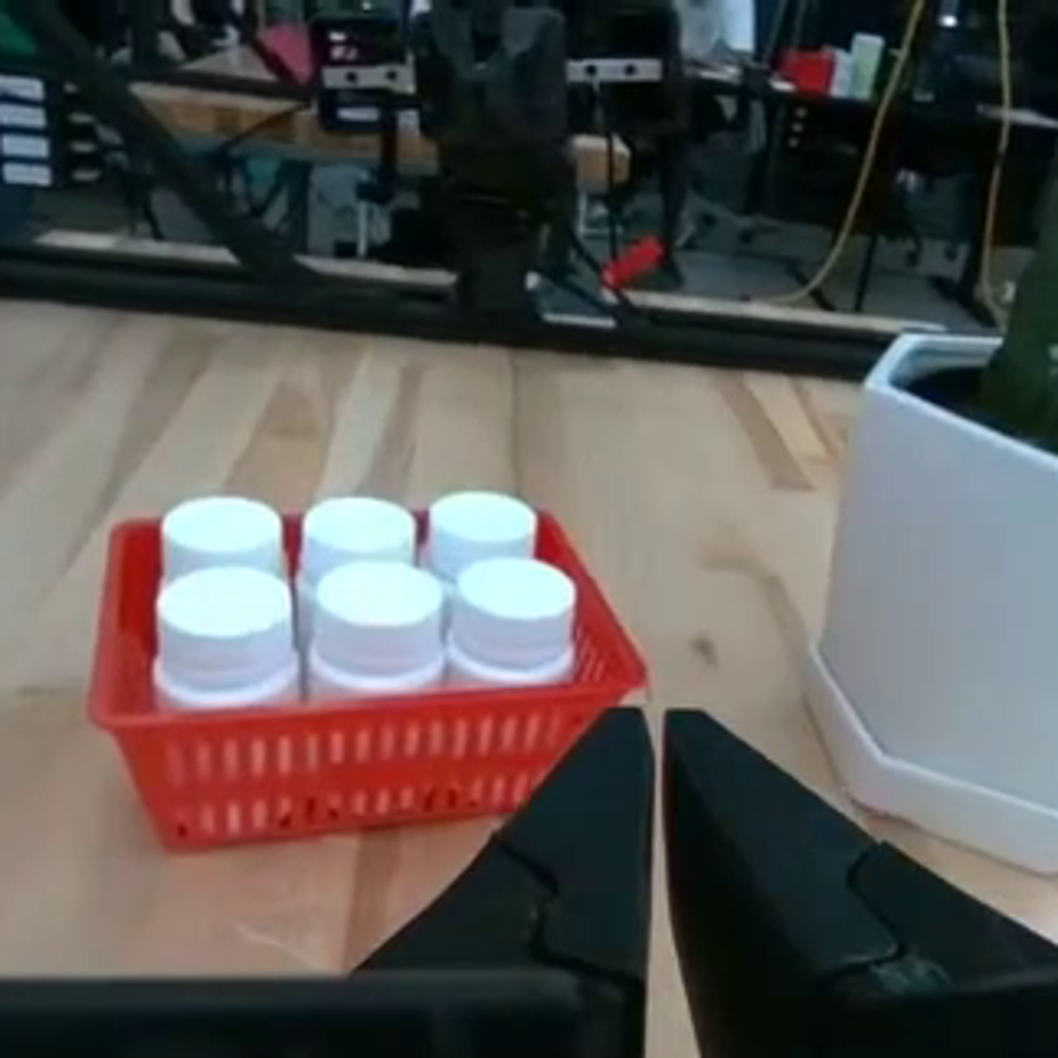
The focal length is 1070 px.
Prompt: Give your best guess for how wide the pill bottle at pixel (512, 604) is. Answer in cm. Number only.
Response: 3.4

Prompt: What is the direct line distance between the red basket at pixel (411, 758) and the pill bottle at pixel (512, 604)? Answer in cm. Number only.
Response: 5.3

